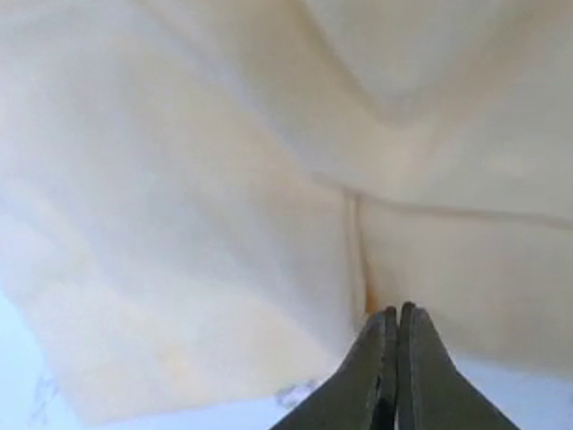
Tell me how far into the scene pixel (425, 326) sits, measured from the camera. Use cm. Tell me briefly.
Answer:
About 12.8 cm from the camera.
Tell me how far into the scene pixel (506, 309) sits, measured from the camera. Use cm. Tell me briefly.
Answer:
About 15.3 cm from the camera.
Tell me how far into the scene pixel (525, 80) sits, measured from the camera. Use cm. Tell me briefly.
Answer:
About 13.2 cm from the camera.
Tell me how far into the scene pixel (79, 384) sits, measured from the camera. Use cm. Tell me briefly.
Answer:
About 28.2 cm from the camera.
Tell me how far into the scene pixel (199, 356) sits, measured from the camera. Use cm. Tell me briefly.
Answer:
About 23.1 cm from the camera.
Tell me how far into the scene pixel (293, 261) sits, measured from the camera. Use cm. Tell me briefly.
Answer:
About 18.5 cm from the camera.
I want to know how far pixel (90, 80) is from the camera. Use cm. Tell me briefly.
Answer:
Roughly 21.1 cm from the viewpoint.
